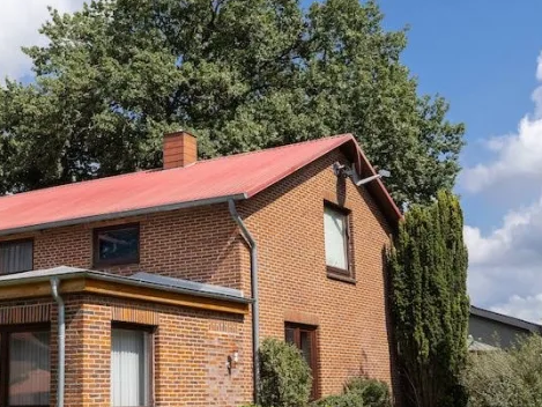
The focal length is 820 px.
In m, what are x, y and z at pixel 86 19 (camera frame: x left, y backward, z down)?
(7.26, -32.38, -7.23)

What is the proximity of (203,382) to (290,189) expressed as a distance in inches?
192

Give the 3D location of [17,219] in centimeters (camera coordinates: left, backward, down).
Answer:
(542, -1750, 34)

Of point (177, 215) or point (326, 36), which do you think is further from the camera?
point (326, 36)

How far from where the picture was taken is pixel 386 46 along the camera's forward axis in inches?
1262

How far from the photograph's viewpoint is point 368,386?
16352 mm

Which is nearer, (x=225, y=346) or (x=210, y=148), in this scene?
(x=225, y=346)

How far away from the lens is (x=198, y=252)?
1448cm

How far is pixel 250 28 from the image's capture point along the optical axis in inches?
1192

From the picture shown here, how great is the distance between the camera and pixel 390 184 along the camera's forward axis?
2812 centimetres

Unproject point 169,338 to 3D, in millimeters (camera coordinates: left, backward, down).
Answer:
(1482, -11835, 1962)

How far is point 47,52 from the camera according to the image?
3240cm

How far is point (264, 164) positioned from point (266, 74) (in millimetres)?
14824

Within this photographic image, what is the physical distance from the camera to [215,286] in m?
14.1

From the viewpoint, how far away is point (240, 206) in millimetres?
14370

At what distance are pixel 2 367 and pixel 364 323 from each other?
904 cm

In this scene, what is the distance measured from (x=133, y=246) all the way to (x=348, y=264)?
520cm

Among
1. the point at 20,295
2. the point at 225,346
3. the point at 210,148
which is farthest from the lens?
the point at 210,148

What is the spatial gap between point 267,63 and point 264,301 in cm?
1805

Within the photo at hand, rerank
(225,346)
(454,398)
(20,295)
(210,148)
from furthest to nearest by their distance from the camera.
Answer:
1. (210,148)
2. (454,398)
3. (225,346)
4. (20,295)

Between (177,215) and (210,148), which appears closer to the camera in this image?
(177,215)

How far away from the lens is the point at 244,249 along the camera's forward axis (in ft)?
46.9

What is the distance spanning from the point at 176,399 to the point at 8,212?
922 centimetres
